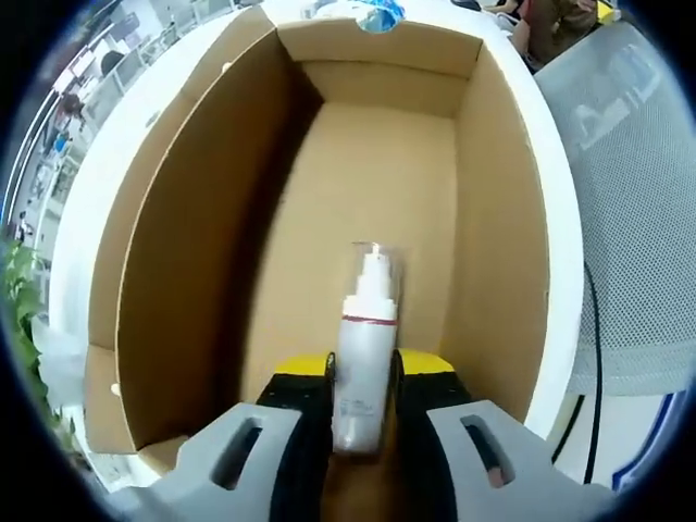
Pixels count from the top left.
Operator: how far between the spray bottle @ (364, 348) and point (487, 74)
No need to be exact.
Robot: Just about 17 centimetres.
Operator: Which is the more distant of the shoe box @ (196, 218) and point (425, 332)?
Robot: It's point (425, 332).
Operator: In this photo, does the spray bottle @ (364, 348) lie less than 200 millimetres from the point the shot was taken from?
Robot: Yes.
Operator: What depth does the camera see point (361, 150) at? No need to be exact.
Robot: Estimated at 16 centimetres.
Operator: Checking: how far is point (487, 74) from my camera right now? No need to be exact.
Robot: Point (487, 74) sits about 9 centimetres away.
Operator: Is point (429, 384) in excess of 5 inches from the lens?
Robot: No.
